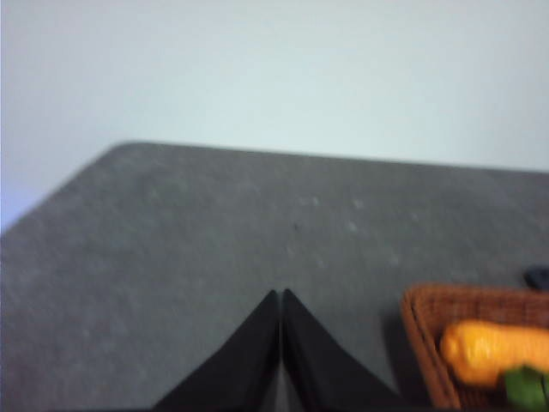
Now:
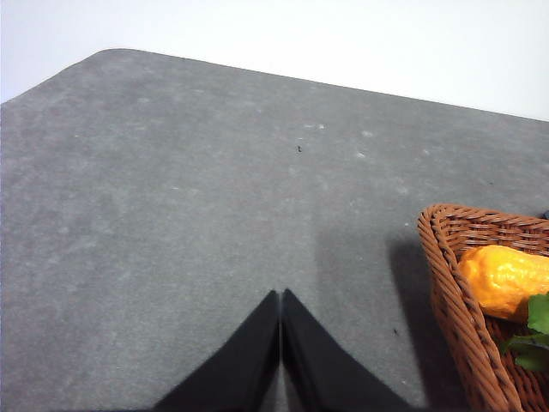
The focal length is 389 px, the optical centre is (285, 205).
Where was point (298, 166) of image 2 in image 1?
[295, 244]
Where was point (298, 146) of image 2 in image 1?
[294, 224]
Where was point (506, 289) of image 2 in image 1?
[484, 364]
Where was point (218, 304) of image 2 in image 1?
hidden
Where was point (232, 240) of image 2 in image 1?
hidden
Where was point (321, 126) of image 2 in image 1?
[315, 201]
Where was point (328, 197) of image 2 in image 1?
[323, 275]
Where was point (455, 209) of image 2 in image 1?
[435, 286]
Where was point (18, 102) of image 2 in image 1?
[41, 208]
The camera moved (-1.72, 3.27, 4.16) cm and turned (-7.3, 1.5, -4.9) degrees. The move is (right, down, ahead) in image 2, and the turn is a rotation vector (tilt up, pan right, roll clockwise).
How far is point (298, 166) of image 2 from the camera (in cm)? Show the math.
Match in image 1: (295, 244)
Lens distortion: small
With the camera's turn undone = (295, 244) rotated by (7.3, -1.5, 4.9) degrees = (284, 195)
Shift in y = 195 - 166 = 29 px
Pixels from centre = 195 - 205 = -10 px
Depth = (focal length * move down - pixels from centre * move ahead) / shift = (389 * 3.27 - (-10) * 4.16) / 29 = (1272.03 - (-41.6)) / 29 = 1313.63 / 29 = 45.3 cm
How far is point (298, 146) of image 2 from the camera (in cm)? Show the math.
Match in image 1: (294, 224)
Lens distortion: small
With the camera's turn undone = (294, 224) rotated by (7.3, -1.5, 4.9) degrees = (284, 175)
Shift in y = 175 - 146 = 29 px
Pixels from centre = 175 - 205 = -30 px
Depth = (focal length * move down - pixels from centre * move ahead) / shift = (389 * 3.27 - (-30) * 4.16) / 29 = (1272.03 - (-124.8)) / 29 = 1396.83 / 29 = 48.2 cm
